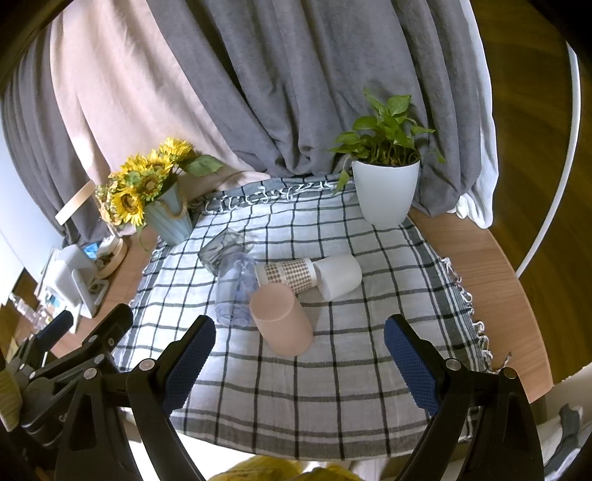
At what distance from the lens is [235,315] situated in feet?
1.142

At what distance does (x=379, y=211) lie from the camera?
0.439 meters

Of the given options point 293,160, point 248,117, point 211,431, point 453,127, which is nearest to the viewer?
point 211,431

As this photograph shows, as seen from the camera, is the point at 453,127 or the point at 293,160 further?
the point at 293,160

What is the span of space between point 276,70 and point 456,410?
601 millimetres

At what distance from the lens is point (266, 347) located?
12.89 inches

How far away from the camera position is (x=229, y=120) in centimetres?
48.1

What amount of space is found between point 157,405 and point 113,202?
1.381 ft

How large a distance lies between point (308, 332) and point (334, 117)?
1.498 feet

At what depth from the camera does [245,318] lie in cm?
35.4

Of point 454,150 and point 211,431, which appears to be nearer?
point 211,431

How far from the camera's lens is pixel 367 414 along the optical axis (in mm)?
224

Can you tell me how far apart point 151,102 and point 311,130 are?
450 millimetres

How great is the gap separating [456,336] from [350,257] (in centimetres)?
21.7

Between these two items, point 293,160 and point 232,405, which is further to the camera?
point 293,160

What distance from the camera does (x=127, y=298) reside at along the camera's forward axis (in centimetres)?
47.9

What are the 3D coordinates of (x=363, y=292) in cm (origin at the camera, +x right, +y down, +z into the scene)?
(11.1, 6.8, 36.4)

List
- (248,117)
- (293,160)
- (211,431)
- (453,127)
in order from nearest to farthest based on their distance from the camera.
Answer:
(211,431) < (453,127) < (248,117) < (293,160)

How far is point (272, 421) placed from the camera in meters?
0.242

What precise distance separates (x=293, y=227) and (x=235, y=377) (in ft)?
1.150

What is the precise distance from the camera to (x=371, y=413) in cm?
22.4

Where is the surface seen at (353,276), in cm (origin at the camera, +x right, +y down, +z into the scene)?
(8.8, 3.9, 34.5)

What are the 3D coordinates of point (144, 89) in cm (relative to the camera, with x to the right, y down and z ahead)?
(-41.7, -44.3, 38.8)
